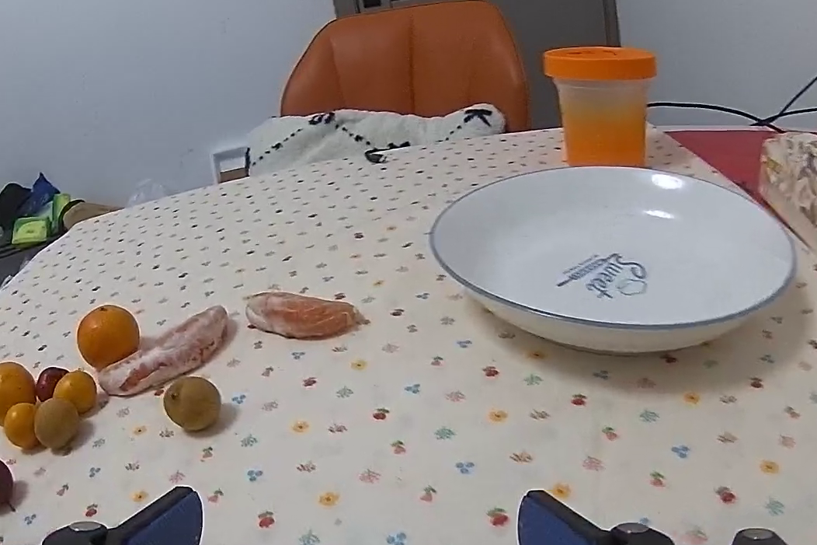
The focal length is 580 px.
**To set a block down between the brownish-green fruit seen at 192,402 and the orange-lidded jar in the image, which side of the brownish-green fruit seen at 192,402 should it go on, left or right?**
right

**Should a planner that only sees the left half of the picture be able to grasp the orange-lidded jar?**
no

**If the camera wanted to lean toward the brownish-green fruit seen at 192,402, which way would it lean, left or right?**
left

